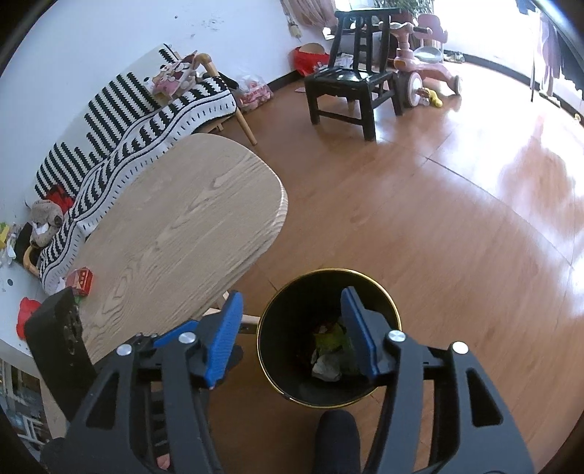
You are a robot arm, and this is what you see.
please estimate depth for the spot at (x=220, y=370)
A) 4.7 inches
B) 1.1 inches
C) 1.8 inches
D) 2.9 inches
D

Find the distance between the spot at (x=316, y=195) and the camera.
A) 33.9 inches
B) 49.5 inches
A

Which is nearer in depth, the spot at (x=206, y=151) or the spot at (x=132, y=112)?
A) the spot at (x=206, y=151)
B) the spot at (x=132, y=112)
A

